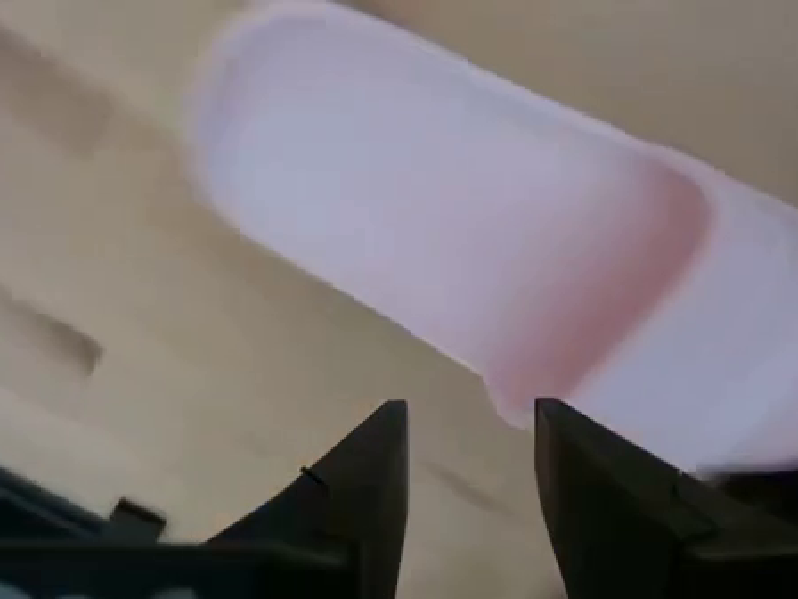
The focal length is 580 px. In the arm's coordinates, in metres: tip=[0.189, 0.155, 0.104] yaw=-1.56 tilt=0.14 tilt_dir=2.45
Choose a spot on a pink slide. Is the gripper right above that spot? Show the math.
Pink slide: at (638, 293)
Spot straight below the gripper: (472, 228)
Error right in the picture ≈ 0.067 m
Error up in the picture ≈ -0.024 m
Picture right, in the arm's axes = (cos(yaw), sin(yaw)) = (cos(-1.56), sin(-1.56)) = (0.011, -1.000)
Picture up, in the arm's axes = (-sin(yaw), cos(yaw)) = (1.000, 0.011)
Move = error right · picture right + error up · picture up = 0.067 · (0.011, -1.000) + (-0.024) · (1.000, 0.011) = (-0.023, -0.067) m
New position = tip + move = (0.189, 0.155) + (-0.023, -0.067) = (0.166, 0.088) m
Distance to move = √((-0.023)² + (-0.067)²) = 0.071 m
Lined up (within 0.02 m)? 0.071 ≥ 0.02, so no
